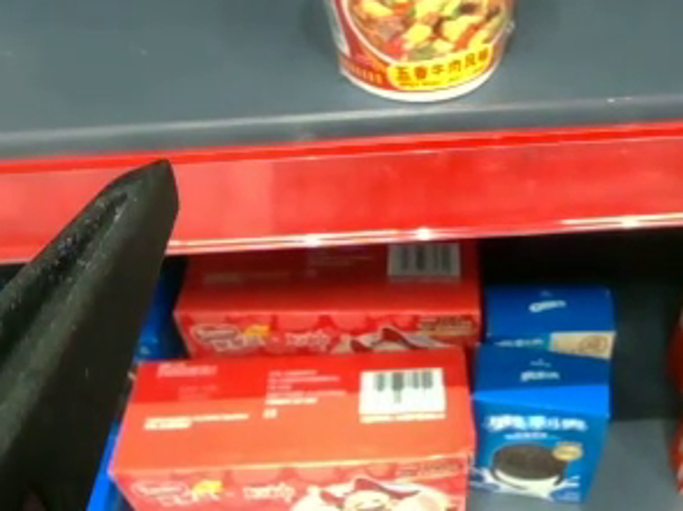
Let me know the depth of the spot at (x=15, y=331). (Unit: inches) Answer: Approximately 3.7 in.
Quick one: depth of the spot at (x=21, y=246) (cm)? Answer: Estimated at 31.0 cm.
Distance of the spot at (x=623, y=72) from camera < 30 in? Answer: Yes
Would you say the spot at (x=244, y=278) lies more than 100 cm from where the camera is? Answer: No
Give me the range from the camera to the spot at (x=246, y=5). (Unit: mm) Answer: The spot at (x=246, y=5) sits about 349 mm away.
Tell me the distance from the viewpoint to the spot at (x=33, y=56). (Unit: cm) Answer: It's about 33.5 cm away.
